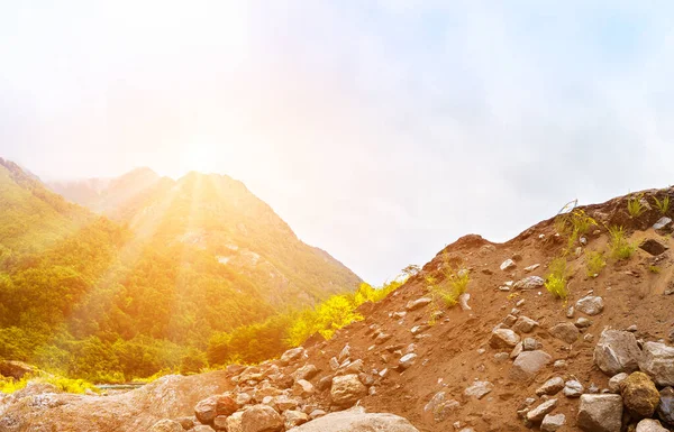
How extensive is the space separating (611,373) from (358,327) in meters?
6.14

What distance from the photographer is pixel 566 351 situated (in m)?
5.19

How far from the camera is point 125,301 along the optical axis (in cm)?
7781

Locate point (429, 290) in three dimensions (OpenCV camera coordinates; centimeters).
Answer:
(239, 191, 964)

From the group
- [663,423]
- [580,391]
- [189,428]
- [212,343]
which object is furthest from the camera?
[212,343]

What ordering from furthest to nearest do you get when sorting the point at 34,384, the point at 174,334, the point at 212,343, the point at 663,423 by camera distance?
1. the point at 174,334
2. the point at 212,343
3. the point at 34,384
4. the point at 663,423

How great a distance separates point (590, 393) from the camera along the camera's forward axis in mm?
4336

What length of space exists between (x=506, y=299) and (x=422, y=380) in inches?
93.3

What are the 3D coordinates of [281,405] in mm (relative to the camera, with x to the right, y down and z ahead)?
(-1067, 3642, 7176)

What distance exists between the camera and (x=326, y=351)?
9.20 metres

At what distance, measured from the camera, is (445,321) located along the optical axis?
7742 millimetres

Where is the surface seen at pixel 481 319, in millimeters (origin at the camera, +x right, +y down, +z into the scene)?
(2720, 1947, 7047)

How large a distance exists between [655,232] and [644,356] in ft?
11.4

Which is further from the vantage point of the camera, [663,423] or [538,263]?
[538,263]

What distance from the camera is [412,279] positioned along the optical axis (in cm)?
1114

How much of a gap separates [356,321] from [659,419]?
701cm

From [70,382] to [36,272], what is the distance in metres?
75.3

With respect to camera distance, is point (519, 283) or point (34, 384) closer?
point (519, 283)

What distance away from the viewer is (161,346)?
227 feet

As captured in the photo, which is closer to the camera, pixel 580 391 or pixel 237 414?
pixel 580 391

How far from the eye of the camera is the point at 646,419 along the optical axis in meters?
3.77

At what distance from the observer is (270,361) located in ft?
34.7

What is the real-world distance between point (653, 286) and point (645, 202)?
248 cm
